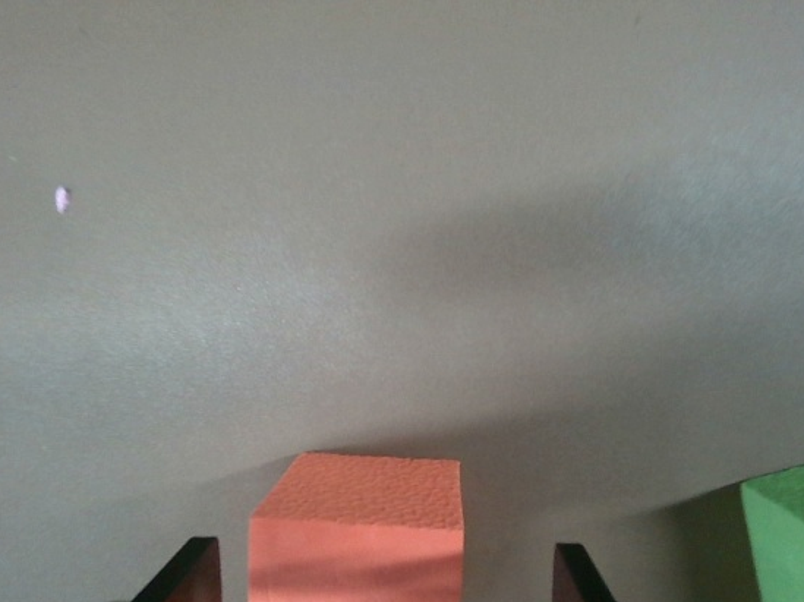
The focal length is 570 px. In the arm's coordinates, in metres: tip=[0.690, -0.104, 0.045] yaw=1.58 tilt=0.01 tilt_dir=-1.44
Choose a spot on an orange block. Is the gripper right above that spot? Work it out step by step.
Orange block: pixel (358, 535)
Spot straight below the gripper: (387, 572)
Error right in the image ≈ -0.007 m
Error up in the image ≈ 0.015 m
Image right, in the arm's axes = (cos(yaw), sin(yaw)) = (cos(1.58), sin(1.58)) = (-0.009, 1.000)
Image up, in the arm's axes = (-sin(yaw), cos(yaw)) = (-1.000, -0.009)
Move = error right × image right + error up × image up = -0.007 × (-0.009, 1.000) + 0.015 × (-1.000, -0.009) = (-0.015, -0.007) m
Goal = tip + move = (0.690, -0.104) + (-0.015, -0.007) = (0.675, -0.111) m
Distance to move = √((-0.015)² + (-0.007)²) = 0.017 m
Lined up (within 0.02 m)? 0.017 < 0.02, so yes
